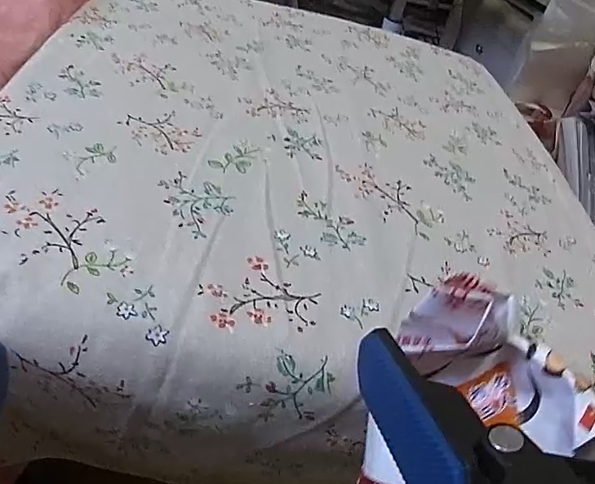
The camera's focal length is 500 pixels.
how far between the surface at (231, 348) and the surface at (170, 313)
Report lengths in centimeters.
3.2 centimeters

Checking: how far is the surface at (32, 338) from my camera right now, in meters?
0.196 meters

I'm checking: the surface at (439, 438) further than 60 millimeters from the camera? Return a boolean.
True

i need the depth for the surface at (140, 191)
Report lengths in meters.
0.274 meters

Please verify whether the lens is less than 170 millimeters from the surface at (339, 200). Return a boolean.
False

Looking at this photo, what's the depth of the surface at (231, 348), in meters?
0.217 meters

